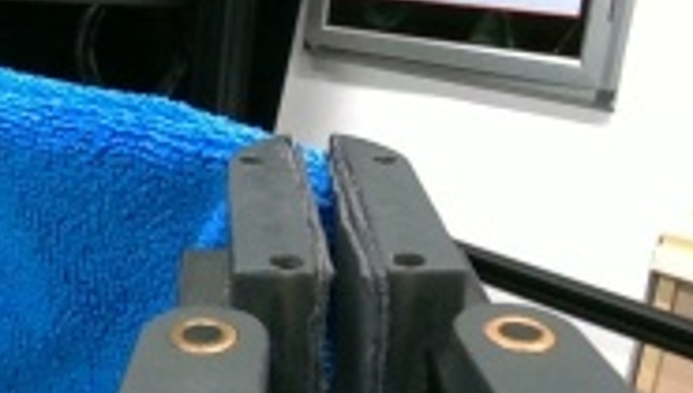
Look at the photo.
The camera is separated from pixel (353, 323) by 3.4 in.
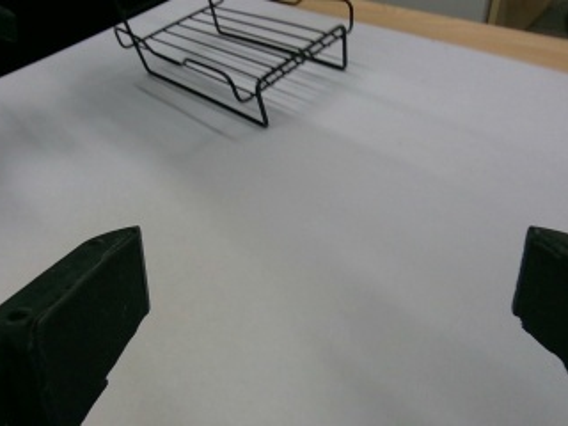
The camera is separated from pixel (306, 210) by 10.1 in.
